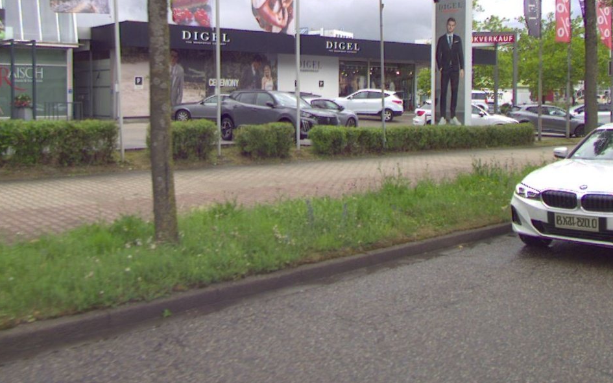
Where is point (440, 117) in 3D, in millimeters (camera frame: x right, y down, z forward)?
(4774, -2591, 23899)

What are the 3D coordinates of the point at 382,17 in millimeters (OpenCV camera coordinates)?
(2075, -4600, 17636)

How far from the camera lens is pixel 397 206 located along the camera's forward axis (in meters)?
8.50

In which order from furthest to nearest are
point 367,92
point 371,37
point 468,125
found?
point 371,37 → point 367,92 → point 468,125

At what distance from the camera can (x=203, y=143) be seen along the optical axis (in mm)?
13649

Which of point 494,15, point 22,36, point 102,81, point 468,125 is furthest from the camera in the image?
point 494,15

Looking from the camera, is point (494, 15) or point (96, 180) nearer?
point (96, 180)

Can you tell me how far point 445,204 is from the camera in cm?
892

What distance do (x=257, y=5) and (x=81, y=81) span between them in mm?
19408

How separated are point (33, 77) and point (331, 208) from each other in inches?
935

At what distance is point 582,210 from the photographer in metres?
7.14

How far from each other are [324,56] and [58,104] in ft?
58.0

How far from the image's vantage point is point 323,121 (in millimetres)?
17748

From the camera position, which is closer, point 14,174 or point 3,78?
point 14,174

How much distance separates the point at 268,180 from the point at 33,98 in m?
20.0

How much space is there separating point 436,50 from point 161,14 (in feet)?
63.1

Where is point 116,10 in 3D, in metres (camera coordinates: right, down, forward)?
(-3.70, -3.36, 11.96)

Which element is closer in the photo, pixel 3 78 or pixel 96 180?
pixel 96 180

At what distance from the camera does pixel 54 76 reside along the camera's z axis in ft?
91.7

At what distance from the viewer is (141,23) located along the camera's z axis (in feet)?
89.3

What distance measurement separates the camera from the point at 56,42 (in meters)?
26.8

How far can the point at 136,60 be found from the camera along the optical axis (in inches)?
1140

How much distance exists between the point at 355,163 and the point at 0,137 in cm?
781
